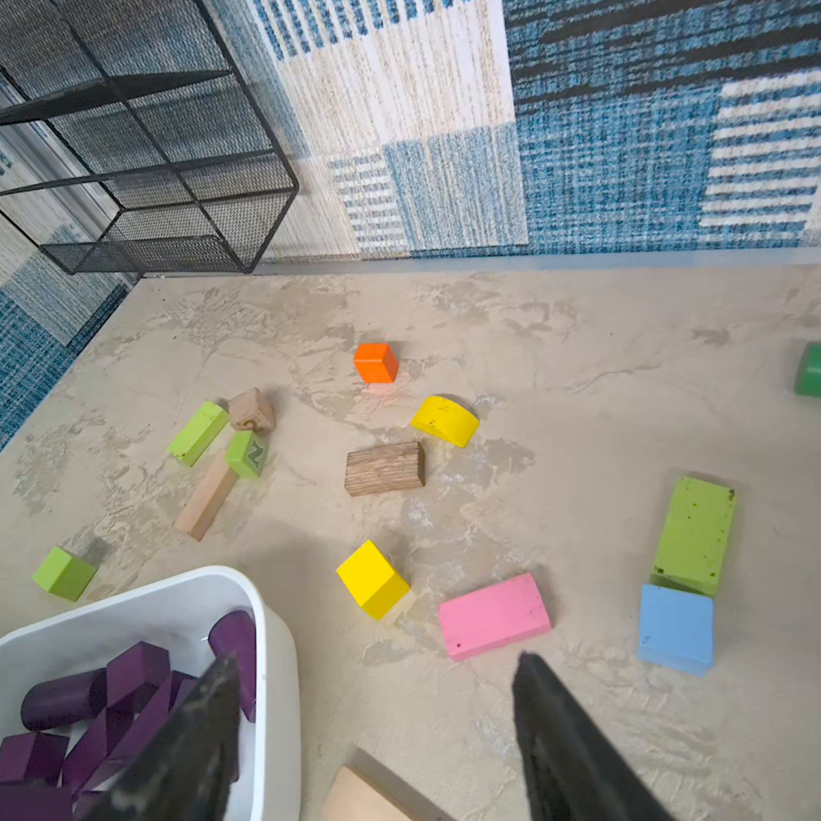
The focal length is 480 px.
Find the white storage bin seen at x=167, y=613 in the image. Is the orange block seen at x=373, y=359 to the right or left of it?
=> right
Reply with right or left: which side of the pink bar is the white storage bin seen at x=167, y=613 on in the image?
=> left
Taking the white storage bin seen at x=167, y=613 as the starting point, is the orange block seen at x=373, y=359 up or down in the frame?
=> up
Toward the orange block seen at x=373, y=359 in the image: is the pink bar moved up or down?
=> up
Which way, closer to the camera or farther from it, must the orange block seen at x=373, y=359 be carried to arrive at the pink bar?
=> closer
